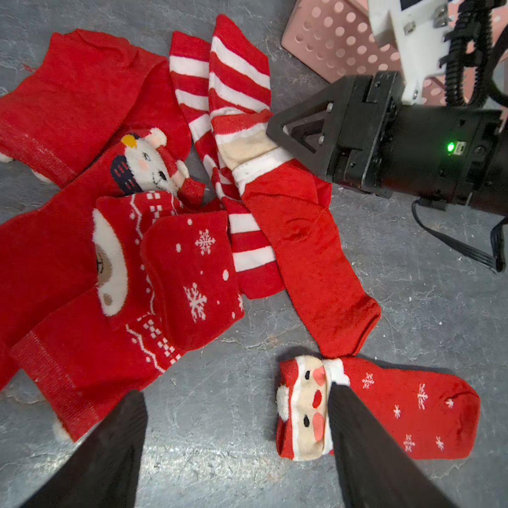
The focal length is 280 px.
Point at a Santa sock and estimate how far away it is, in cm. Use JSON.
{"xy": [339, 313], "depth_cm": 28.5}
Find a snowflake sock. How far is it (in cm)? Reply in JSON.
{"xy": [184, 246], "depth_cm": 18.9}
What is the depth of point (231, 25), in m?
0.26
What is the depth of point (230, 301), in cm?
21.1
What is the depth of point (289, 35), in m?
0.31
